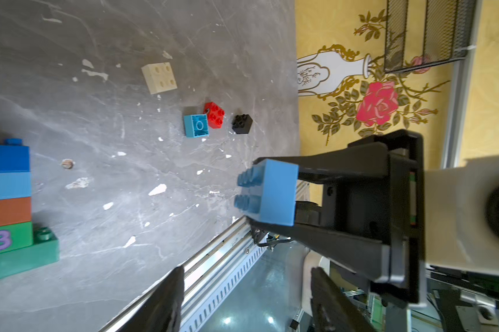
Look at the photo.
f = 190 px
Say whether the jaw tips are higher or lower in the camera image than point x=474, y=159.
The jaw tips are lower in the camera image.
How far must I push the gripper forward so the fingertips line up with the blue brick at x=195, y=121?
Estimated 24.2 centimetres.
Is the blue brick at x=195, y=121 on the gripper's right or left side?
For the blue brick at x=195, y=121, it's left.
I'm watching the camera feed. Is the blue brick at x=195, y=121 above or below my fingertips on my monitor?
In the image, the blue brick at x=195, y=121 is above the fingertips.
